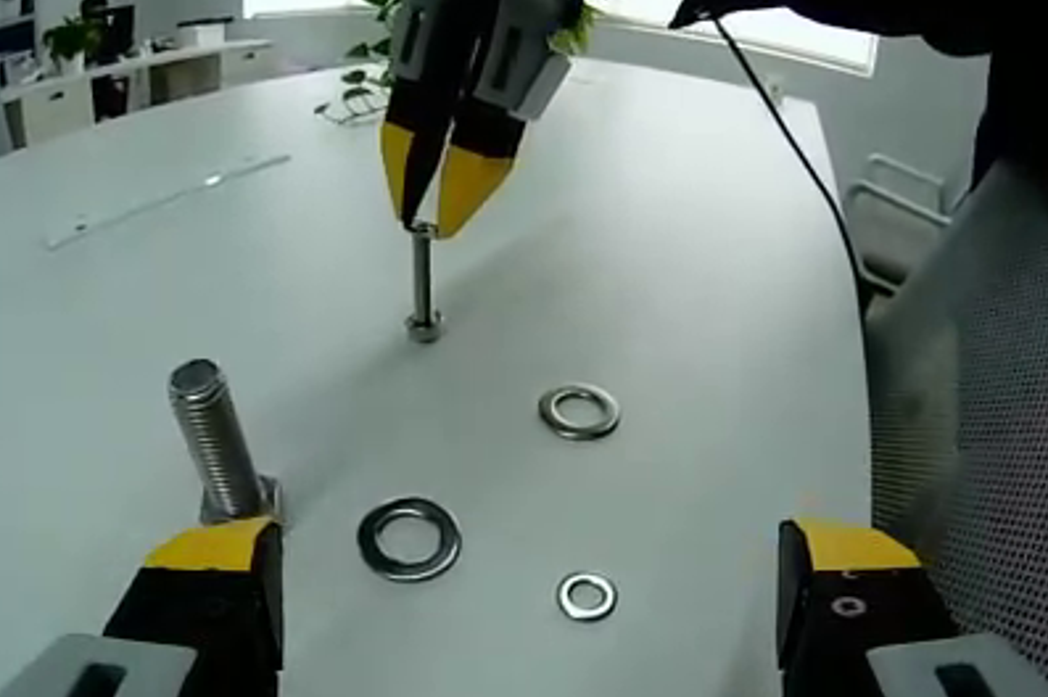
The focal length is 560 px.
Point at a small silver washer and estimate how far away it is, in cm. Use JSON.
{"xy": [563, 394], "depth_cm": 25.2}
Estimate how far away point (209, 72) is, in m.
2.90
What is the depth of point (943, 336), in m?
0.24
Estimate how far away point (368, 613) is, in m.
0.15
